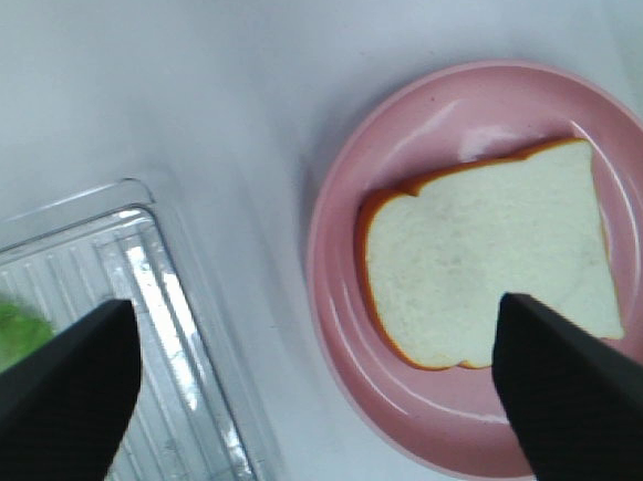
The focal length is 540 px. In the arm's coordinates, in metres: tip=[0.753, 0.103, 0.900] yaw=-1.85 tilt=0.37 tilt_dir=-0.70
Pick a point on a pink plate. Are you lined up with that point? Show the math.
Pink plate: pixel (476, 111)
Where the gripper would land: (258, 243)
Gap right in the picture ≈ 0.114 m
Gap up in the picture ≈ 0.072 m
Picture right, in the arm's axes = (cos(yaw), sin(yaw)) = (cos(-1.85), sin(-1.85)) = (-0.276, -0.961)
Picture up, in the arm's axes = (-sin(yaw), cos(yaw)) = (0.961, -0.276)
Move = gap right × picture right + gap up × picture up = 0.114 × (-0.276, -0.961) + 0.072 × (0.961, -0.276) = (0.038, -0.129) m
Goal = tip + move = (0.753, 0.103) + (0.038, -0.129) = (0.791, -0.026) m
Distance to move = √(0.038² + (-0.129)²) = 0.134 m
Lined up (within 0.02 m)? 0.134 ≥ 0.02, so no
